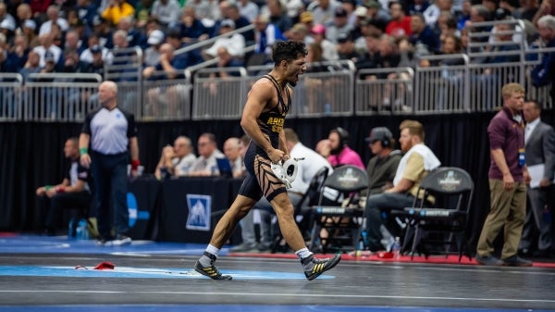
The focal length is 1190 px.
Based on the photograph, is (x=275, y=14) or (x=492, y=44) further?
(x=275, y=14)

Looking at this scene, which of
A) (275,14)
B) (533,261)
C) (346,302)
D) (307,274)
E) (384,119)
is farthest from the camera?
(275,14)

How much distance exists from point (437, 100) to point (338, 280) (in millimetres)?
7254

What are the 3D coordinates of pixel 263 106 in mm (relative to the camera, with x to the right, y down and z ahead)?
(-130, -445, 10805)

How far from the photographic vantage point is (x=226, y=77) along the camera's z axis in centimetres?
2089

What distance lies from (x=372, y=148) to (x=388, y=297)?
7781mm

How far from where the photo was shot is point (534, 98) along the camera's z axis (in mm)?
16828

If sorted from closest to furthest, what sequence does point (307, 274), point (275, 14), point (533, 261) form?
point (307, 274) → point (533, 261) → point (275, 14)

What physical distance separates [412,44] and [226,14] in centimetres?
530

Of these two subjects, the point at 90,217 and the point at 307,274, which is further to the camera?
the point at 90,217

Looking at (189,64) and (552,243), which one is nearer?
(552,243)

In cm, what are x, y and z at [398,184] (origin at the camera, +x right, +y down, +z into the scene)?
(162, 39, 1598)

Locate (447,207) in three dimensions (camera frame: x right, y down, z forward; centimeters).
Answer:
(245, 75, 1716)

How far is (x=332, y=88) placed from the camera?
62.7 ft

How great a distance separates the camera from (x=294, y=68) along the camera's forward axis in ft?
36.1

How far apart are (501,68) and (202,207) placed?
5.46 metres

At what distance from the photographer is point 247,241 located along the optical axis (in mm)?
17000

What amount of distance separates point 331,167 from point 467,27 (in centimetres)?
307

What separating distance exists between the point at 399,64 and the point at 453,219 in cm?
420

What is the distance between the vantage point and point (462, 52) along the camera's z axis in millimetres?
18062

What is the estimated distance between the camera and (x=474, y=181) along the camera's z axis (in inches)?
683

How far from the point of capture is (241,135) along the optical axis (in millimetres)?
20422

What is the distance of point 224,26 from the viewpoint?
917 inches
